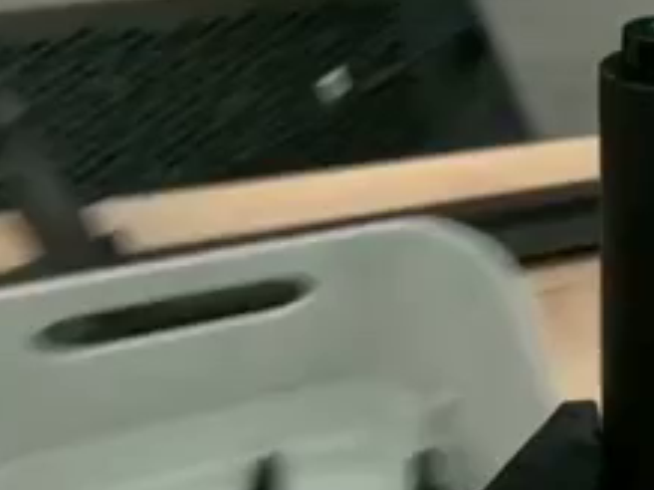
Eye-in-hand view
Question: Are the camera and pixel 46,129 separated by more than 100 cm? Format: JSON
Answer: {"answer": false}

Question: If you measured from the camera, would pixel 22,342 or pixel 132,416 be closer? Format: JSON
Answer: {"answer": "pixel 22,342"}

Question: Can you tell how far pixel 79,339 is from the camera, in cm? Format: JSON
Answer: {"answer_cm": 23.7}

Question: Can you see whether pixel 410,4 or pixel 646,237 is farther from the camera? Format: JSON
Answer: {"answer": "pixel 410,4"}

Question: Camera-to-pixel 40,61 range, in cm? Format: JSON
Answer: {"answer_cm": 65.9}

